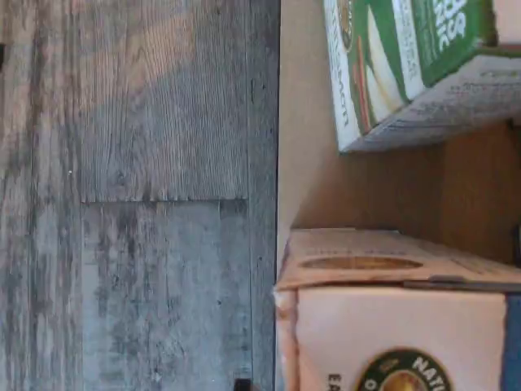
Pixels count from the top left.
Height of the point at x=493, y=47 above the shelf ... 20.0 centimeters
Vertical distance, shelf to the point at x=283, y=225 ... 0.0 centimeters
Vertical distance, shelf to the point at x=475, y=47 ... 19.9 centimeters
